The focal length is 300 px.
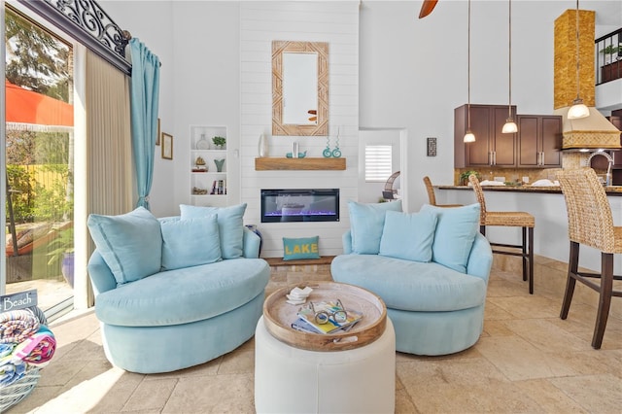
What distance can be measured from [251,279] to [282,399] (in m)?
0.91

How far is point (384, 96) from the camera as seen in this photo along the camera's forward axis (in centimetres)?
477

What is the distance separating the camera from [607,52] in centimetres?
514

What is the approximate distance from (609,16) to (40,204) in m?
8.46

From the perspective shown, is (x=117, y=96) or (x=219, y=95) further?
(x=219, y=95)

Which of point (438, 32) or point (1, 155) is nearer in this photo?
point (1, 155)

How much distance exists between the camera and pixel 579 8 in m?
4.91

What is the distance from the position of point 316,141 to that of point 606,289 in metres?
3.44

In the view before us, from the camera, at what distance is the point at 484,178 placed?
5.03m

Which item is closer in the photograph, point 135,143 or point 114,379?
point 114,379

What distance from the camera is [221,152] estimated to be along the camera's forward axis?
4605mm

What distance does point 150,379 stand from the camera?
1673 millimetres

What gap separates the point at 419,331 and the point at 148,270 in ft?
5.85

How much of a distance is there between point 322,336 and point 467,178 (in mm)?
4480

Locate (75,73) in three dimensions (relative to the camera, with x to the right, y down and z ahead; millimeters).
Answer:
(-1958, -1110, 2502)

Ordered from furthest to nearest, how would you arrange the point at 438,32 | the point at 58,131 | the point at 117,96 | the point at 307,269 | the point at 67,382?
1. the point at 438,32
2. the point at 307,269
3. the point at 117,96
4. the point at 58,131
5. the point at 67,382

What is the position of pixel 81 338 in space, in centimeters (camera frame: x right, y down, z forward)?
(-161, 92, 211)

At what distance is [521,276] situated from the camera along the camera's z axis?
3.40m

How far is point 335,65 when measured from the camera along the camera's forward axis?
4.42 m

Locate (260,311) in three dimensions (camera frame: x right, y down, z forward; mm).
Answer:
(-358, 747, 2154)

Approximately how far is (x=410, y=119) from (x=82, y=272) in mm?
4660

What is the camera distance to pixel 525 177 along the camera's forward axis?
16.9ft

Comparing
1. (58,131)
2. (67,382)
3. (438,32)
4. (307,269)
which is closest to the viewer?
(67,382)
